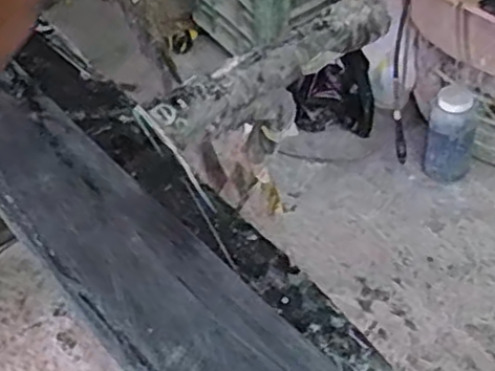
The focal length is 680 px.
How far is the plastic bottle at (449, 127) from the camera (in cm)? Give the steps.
Edges: (458, 84), (443, 182)
Physical size ≈ 19.4 cm
Size in the image = √((458 − 443)² + (182 − 84)²) = 99 px
Depth = focal length × physical size ÷ size in the image = 680 × 19.4 ÷ 99 = 133.3 cm
